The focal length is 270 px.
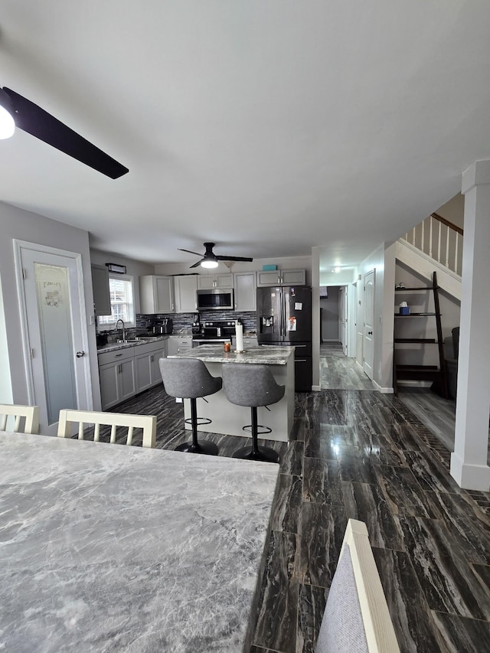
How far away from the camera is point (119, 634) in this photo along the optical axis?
1.61 feet

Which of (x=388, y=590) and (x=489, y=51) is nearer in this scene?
(x=489, y=51)

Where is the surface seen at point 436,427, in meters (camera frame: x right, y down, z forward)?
(2.22, 1.18, 3.17)

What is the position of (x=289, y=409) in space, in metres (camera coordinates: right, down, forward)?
(0.48, 0.91, 2.99)

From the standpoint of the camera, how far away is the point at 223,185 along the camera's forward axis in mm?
2229

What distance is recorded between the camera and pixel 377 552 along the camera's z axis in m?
1.59

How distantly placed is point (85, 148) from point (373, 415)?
3.87 metres

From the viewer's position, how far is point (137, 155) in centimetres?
176

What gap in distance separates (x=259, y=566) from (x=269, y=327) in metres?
4.27

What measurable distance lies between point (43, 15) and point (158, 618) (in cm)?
175

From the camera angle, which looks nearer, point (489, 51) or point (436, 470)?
point (489, 51)

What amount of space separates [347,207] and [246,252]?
7.69 feet

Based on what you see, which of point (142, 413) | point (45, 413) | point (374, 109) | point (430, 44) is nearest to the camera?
point (430, 44)

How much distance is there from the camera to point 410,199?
2.55 m

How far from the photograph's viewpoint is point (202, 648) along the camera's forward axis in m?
0.47

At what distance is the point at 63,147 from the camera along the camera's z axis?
1.12 metres

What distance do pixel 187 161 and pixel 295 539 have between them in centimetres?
254

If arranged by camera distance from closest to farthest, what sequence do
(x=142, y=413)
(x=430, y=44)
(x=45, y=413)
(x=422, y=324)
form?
(x=430, y=44)
(x=45, y=413)
(x=142, y=413)
(x=422, y=324)

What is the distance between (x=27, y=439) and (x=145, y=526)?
0.89 m

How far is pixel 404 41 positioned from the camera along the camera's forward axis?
40.9 inches

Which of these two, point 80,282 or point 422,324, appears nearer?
point 80,282

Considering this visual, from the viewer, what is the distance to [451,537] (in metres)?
1.68

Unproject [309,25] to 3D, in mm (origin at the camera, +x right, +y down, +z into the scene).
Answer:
(231, -1076, 976)
